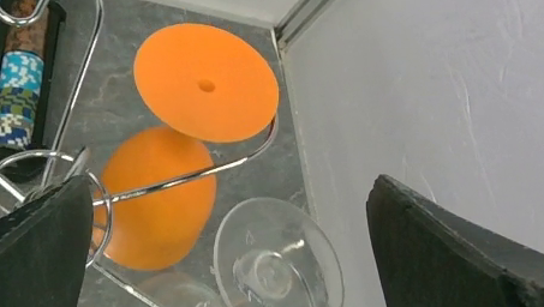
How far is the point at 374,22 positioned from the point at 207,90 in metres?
0.48

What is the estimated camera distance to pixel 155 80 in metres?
0.24

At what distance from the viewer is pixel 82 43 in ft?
2.03

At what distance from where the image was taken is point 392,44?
2.148ft

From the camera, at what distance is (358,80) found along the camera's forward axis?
70.0 cm

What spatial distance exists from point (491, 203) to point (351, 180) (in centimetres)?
20.5

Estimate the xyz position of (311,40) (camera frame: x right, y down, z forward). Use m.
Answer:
(0.060, -0.176, 0.802)

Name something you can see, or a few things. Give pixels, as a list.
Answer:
- clear wine glass [278,275]

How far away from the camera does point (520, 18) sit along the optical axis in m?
0.51

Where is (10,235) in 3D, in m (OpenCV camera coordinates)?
(-0.049, 0.015, 0.095)

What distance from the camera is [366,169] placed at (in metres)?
0.67

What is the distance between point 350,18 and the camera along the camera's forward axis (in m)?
0.73

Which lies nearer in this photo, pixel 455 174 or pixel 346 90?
pixel 455 174

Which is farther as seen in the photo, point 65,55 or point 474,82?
point 65,55

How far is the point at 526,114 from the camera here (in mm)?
498

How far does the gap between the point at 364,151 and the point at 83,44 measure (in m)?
0.38

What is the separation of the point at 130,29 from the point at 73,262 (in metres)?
0.59

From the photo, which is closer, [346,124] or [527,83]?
[527,83]
